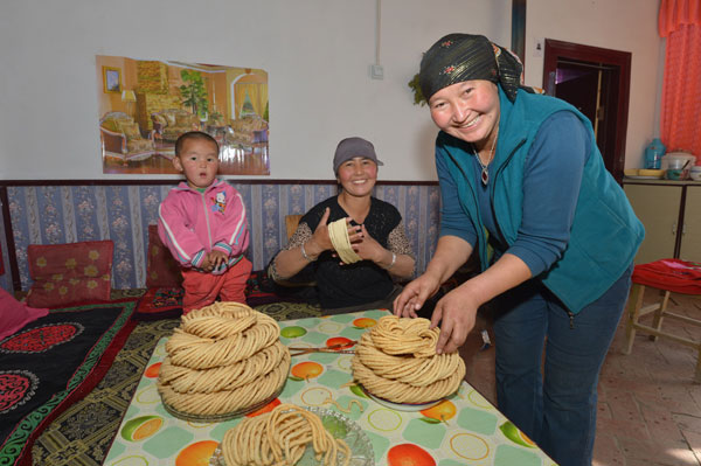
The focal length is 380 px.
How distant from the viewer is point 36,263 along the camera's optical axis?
265 centimetres

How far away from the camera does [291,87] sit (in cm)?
327

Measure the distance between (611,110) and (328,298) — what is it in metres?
4.51

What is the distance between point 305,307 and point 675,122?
497 cm

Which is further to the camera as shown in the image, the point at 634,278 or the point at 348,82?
the point at 348,82

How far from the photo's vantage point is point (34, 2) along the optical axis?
2.63 m

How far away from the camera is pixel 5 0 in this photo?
8.45ft

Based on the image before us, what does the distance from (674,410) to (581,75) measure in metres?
4.49

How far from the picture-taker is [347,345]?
1.14 meters

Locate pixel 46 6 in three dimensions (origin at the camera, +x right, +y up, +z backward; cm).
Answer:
(-214, 160, -265)

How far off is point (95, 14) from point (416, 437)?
3.45 m

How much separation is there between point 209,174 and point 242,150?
3.49 feet

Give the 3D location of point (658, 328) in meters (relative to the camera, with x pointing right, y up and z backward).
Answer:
(2.34, -0.73, -2.86)

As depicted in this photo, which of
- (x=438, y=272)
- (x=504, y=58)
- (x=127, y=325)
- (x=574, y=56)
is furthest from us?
(x=574, y=56)

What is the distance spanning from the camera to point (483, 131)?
1.03 metres

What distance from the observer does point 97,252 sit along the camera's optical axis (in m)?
2.80

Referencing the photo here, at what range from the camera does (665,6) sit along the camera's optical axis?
4.45 metres

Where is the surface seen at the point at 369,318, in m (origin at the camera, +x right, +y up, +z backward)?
(0.07, -0.31, -1.38)

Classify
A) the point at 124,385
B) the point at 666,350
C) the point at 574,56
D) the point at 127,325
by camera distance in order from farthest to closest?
the point at 574,56, the point at 666,350, the point at 127,325, the point at 124,385

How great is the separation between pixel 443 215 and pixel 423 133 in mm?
2559

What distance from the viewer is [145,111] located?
2904mm

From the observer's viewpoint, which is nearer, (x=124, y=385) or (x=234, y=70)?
(x=124, y=385)

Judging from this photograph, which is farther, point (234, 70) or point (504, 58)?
point (234, 70)
